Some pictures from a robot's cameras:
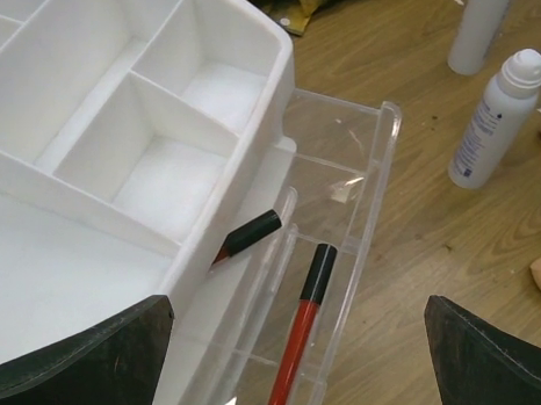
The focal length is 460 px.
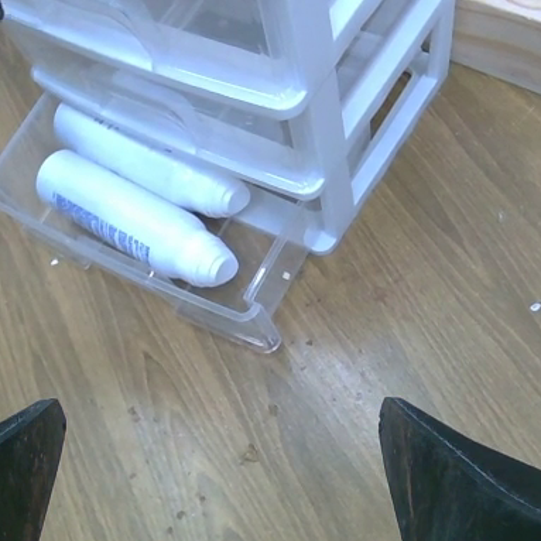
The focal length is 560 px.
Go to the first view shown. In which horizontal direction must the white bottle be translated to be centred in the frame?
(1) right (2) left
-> 2
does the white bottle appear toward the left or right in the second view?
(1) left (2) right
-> 1
